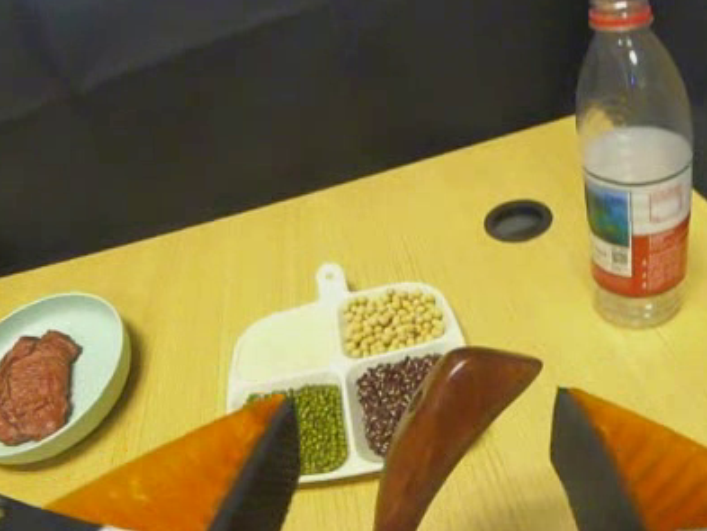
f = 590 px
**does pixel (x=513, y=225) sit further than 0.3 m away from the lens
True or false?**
True.

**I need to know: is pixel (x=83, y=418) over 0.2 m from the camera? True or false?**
True.

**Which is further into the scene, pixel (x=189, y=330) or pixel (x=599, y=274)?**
Pixel (x=189, y=330).

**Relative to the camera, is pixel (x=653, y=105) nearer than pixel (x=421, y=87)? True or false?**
True.

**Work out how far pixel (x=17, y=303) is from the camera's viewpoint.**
Approx. 0.559 m.

